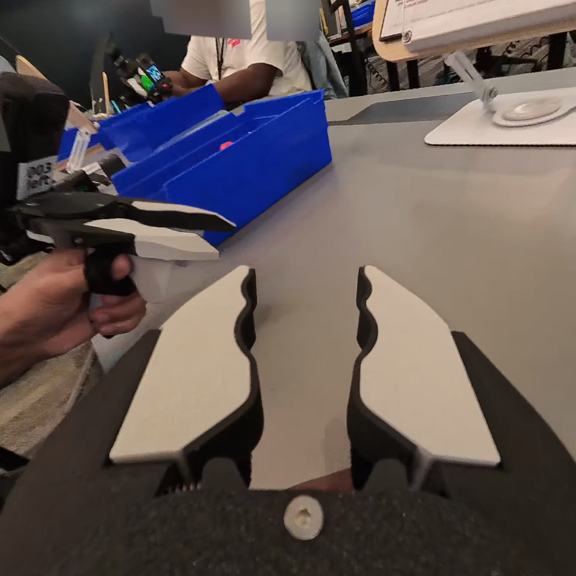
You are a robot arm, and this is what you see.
In terms of distance from the camera, does the surface at (481, 262) exceed the person at (248, 66)? No
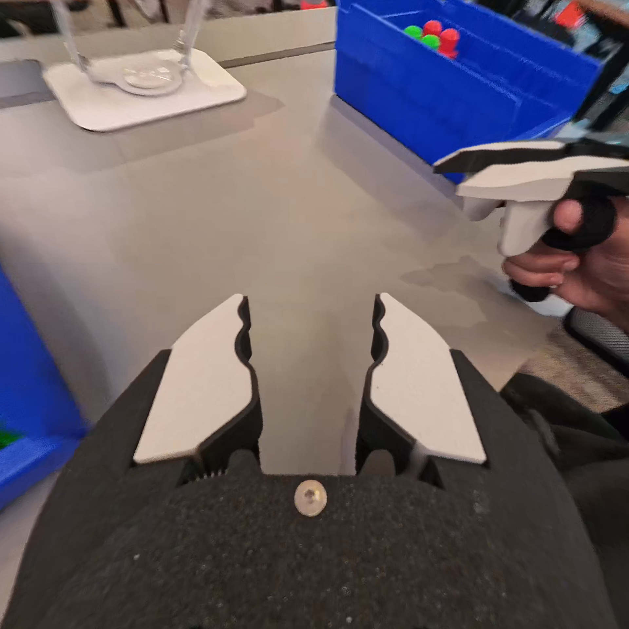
In terms of distance from the camera, does the mega blocks at (432, 35) exceed the blue bin at (425, 102)? Yes
